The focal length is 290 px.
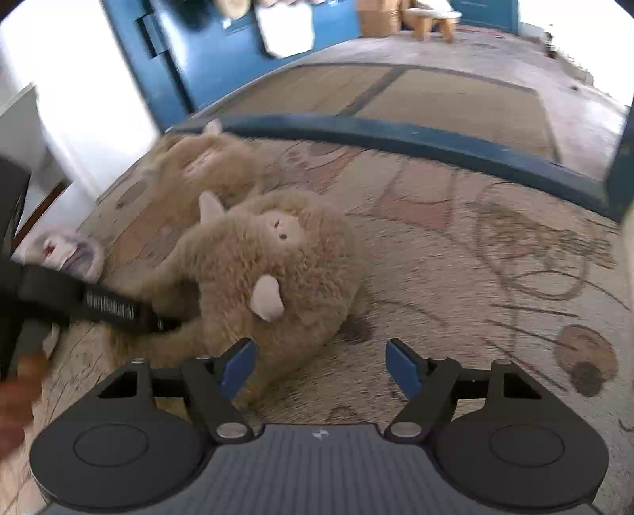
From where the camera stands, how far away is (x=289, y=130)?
426 mm

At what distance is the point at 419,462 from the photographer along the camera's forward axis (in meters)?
0.04

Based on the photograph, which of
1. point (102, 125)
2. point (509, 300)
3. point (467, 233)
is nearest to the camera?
point (509, 300)

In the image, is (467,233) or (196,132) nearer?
(467,233)

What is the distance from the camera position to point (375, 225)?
0.29 metres

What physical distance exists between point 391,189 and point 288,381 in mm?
230

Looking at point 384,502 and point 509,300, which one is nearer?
point 384,502

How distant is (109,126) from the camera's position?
469 millimetres

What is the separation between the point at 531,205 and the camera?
267 mm

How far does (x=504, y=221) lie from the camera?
26.2 centimetres

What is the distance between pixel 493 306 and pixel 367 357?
0.11 m

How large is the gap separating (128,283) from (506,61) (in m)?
1.44

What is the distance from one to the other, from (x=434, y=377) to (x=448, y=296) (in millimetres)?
168

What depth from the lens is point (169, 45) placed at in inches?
18.68

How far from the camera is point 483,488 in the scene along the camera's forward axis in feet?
0.12

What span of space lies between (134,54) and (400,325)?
2.360 feet

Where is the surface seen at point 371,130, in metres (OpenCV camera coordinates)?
(0.071, -0.199, 0.376)

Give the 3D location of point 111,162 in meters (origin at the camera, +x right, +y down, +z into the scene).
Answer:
(-0.468, -0.249, 0.510)

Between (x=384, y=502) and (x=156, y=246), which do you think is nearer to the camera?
(x=384, y=502)

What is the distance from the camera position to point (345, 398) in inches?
7.78

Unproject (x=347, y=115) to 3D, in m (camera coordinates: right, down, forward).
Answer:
(0.057, -0.328, 0.552)

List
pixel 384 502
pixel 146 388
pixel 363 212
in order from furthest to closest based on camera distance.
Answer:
pixel 363 212, pixel 146 388, pixel 384 502

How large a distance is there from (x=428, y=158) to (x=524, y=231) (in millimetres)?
156
